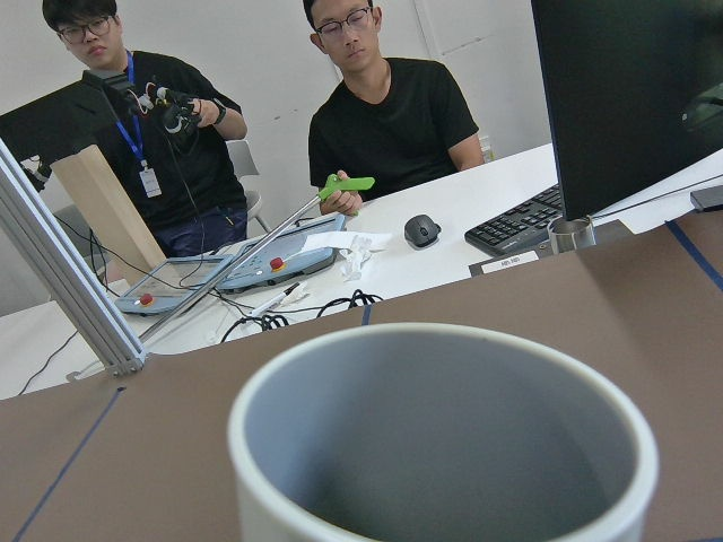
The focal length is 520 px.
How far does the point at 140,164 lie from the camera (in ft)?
5.587

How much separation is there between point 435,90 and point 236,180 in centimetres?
78.5

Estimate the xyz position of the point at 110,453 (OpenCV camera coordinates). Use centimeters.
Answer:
(-32.2, 23.5, 66.5)

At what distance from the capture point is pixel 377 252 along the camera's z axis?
111.6 cm

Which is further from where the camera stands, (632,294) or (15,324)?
(15,324)

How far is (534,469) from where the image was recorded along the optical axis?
4.76 inches

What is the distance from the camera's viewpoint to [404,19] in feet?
7.478

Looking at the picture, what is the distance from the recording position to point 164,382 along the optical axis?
0.766 meters

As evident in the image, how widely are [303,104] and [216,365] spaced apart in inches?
78.58

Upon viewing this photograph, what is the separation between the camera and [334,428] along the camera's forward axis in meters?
0.129

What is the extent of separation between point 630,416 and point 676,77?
2.220 ft

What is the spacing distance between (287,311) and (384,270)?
0.209m

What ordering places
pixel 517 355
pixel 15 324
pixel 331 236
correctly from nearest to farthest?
pixel 517 355, pixel 331 236, pixel 15 324

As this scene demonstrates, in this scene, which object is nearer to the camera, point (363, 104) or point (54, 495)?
point (54, 495)

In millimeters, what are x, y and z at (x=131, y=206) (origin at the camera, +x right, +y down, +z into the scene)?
(-657, -179, 1485)

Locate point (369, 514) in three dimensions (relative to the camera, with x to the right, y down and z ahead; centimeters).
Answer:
(0.2, 6.7, 14.3)

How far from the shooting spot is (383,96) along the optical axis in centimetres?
146.0

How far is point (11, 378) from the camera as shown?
1.276 metres

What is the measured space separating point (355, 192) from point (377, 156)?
0.578ft

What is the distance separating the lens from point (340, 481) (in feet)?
0.444

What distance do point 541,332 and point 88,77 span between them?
3.961 feet

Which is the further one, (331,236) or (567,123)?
(331,236)

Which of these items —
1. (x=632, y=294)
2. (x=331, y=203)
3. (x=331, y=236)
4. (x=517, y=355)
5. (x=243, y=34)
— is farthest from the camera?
(x=243, y=34)
